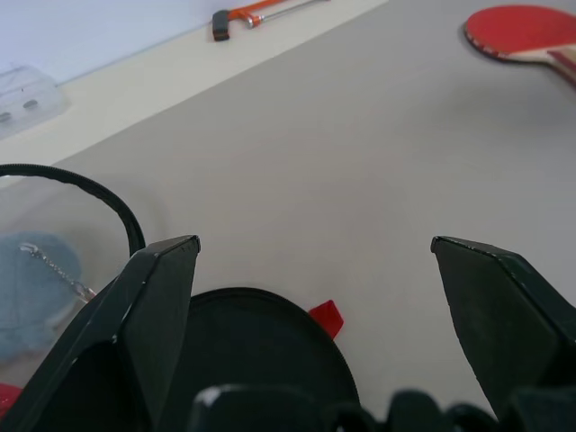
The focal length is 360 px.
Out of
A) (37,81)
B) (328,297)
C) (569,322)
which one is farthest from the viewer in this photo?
(37,81)

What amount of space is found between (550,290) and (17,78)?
0.556 meters

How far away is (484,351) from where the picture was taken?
75 mm

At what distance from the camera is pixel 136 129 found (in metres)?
0.381

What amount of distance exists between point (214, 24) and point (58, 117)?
0.246 m

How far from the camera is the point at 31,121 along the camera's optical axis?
403mm

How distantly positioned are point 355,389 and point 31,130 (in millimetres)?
426

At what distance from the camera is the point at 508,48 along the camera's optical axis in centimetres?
41.3

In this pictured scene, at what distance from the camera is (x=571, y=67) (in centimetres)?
37.2

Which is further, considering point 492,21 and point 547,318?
point 492,21

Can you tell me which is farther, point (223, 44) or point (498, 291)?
point (223, 44)

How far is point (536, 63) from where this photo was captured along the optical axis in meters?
0.392

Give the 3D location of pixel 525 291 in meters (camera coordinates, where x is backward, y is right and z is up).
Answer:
(-0.065, 0.044, -0.014)

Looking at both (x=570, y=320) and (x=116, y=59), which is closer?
(x=570, y=320)

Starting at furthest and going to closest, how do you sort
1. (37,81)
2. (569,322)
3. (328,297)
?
(37,81) → (328,297) → (569,322)

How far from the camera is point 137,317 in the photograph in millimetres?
61

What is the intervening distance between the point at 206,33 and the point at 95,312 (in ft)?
1.812

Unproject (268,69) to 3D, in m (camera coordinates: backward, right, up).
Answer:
(-0.436, -0.023, 0.182)

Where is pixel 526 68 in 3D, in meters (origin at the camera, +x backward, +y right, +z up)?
(-0.389, 0.265, 0.166)

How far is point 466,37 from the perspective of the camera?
0.446 meters

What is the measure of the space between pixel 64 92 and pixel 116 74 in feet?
0.222

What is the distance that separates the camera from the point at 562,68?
1.230ft
